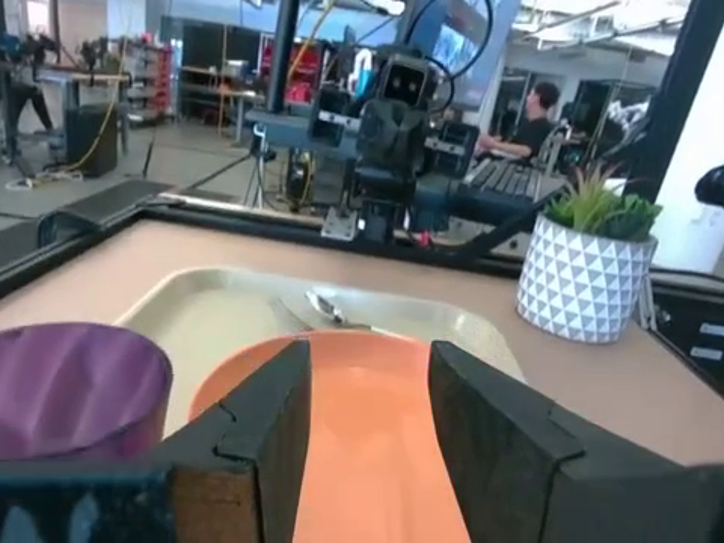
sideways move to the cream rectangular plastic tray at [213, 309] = 12.8 cm left.
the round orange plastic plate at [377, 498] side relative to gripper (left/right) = Right.
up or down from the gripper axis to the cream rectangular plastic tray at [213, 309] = Down.
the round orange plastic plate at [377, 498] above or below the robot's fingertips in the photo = Below.
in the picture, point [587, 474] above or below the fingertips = Below.
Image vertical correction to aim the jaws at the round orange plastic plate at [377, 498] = Down.
